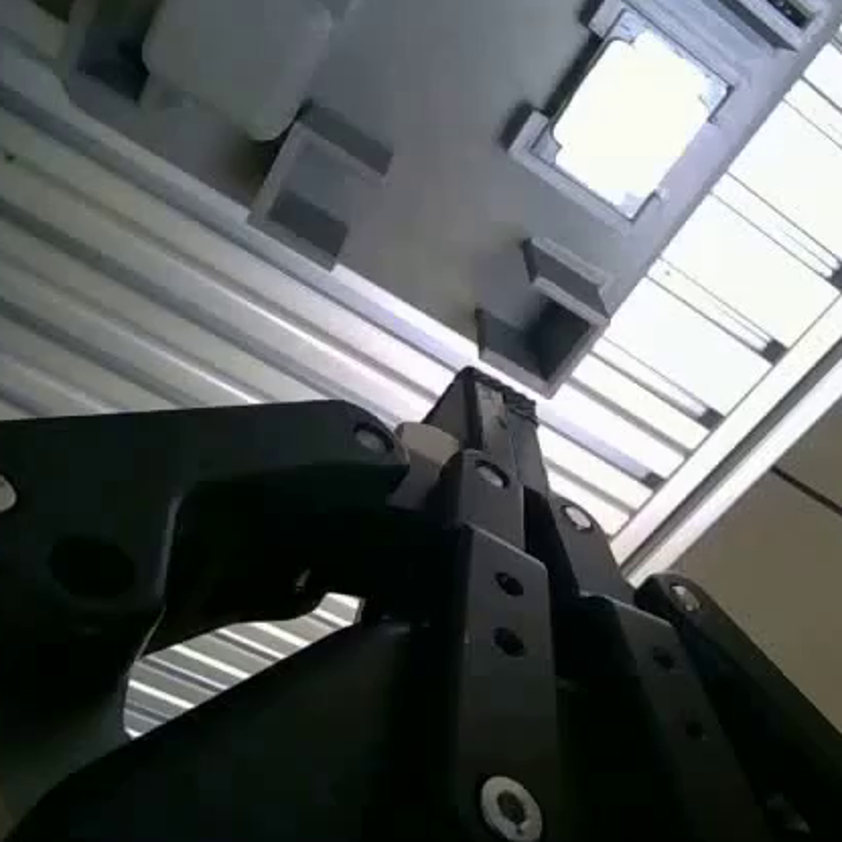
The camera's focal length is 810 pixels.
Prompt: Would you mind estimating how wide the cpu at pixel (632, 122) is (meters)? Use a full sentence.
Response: Measured across, the cpu at pixel (632, 122) comes to 0.042 m.

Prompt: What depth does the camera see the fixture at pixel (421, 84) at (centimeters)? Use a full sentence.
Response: The fixture at pixel (421, 84) sits 27.9 cm from the camera.

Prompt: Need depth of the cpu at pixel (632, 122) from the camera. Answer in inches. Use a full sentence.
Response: From the lens, the cpu at pixel (632, 122) is about 10.8 in away.

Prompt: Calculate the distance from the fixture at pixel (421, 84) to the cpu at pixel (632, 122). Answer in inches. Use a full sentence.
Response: The fixture at pixel (421, 84) and the cpu at pixel (632, 122) are 2.9 in apart.

